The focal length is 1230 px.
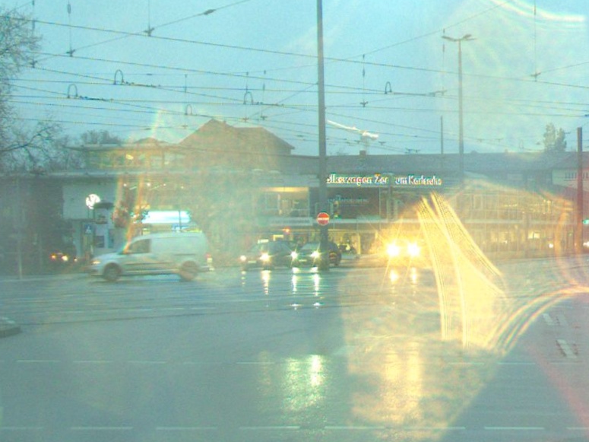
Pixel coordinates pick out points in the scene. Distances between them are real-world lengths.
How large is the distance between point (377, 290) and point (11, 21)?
47.9 m

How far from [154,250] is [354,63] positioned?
52.7 ft

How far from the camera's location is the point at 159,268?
49707 mm

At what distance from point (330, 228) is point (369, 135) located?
475cm

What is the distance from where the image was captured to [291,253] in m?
60.7

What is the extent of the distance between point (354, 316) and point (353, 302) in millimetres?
710

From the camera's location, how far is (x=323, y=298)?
6064cm

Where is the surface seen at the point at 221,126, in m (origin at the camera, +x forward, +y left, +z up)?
(60.70, 3.49, 4.38)

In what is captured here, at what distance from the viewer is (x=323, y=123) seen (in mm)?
60672

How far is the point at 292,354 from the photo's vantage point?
6053cm

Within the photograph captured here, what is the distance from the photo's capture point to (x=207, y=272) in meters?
50.2

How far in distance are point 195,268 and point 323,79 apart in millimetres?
14544

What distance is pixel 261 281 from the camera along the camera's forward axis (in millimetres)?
60715

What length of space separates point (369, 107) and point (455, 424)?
50.7 m

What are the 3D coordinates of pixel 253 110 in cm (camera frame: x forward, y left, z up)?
(6063, 196, 513)

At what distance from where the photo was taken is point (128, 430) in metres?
10.4

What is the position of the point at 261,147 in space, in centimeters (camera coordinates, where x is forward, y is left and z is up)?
(6066, 157, 342)

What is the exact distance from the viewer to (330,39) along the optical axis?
197 feet
